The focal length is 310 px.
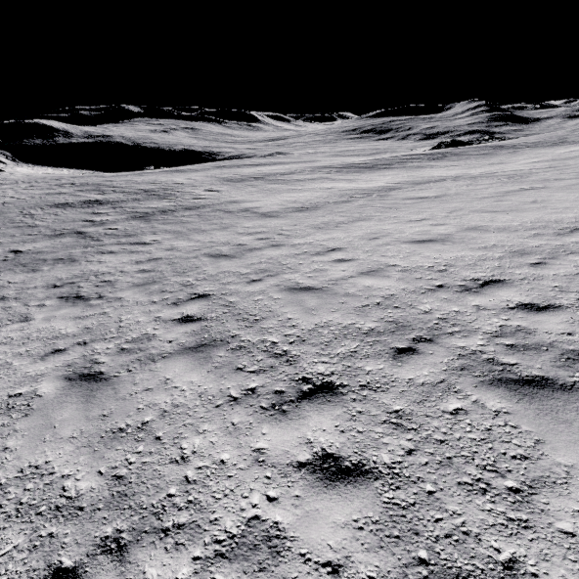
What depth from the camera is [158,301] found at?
709 centimetres

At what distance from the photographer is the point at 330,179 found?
88.5ft

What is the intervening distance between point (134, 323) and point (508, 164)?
103ft

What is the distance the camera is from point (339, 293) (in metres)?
6.23

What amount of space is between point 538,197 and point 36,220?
934 inches

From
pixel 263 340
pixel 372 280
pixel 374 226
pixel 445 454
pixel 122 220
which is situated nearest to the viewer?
pixel 445 454

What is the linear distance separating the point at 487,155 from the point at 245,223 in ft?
114

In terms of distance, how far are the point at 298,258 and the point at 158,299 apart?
377 cm

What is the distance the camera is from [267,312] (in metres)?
5.91

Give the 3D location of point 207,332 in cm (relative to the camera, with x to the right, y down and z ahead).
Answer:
(-146, 76, 552)

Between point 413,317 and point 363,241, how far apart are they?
4.77 meters

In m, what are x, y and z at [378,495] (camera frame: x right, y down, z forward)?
(0.73, 1.71, 2.58)

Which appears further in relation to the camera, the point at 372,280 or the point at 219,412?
the point at 372,280

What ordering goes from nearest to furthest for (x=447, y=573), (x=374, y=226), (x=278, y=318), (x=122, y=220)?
(x=447, y=573), (x=278, y=318), (x=374, y=226), (x=122, y=220)

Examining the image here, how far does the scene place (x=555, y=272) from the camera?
585 cm

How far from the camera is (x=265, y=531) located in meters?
2.43

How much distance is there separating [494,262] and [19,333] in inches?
395

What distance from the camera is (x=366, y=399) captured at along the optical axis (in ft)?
11.7

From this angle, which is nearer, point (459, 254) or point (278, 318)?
point (278, 318)

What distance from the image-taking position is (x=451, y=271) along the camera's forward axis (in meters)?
6.54

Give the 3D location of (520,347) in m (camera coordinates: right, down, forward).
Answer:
(2.95, 0.75, 4.04)

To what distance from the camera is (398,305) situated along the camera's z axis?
18.0ft

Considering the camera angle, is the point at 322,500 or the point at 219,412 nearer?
the point at 322,500
